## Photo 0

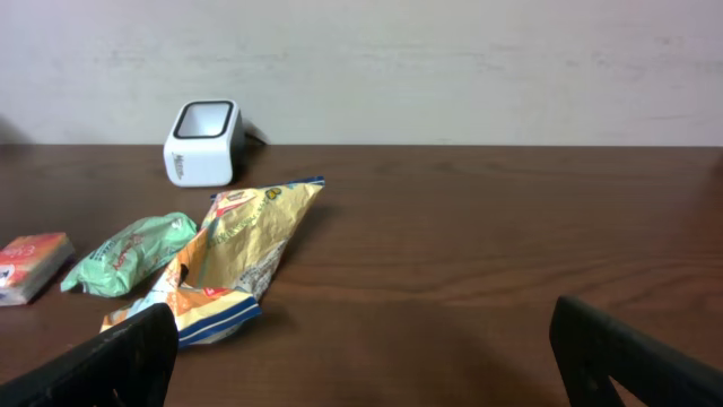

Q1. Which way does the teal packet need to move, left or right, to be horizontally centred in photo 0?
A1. right

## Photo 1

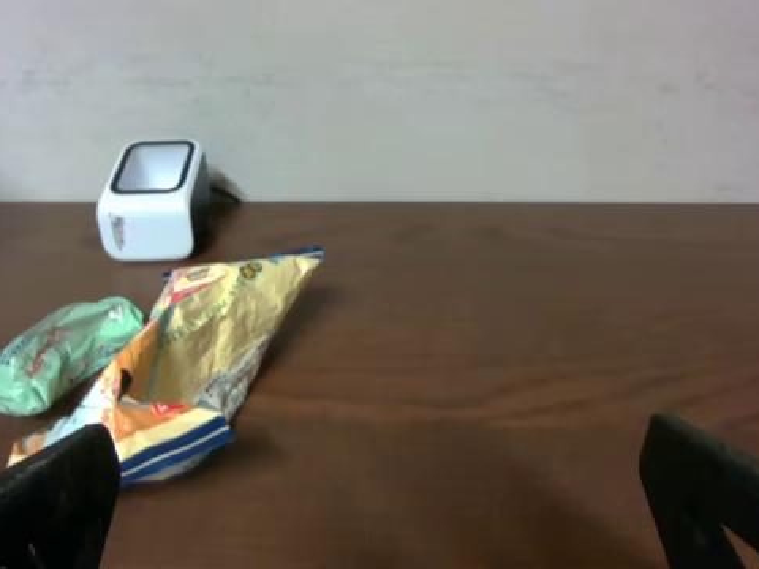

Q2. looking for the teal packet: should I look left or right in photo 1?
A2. left

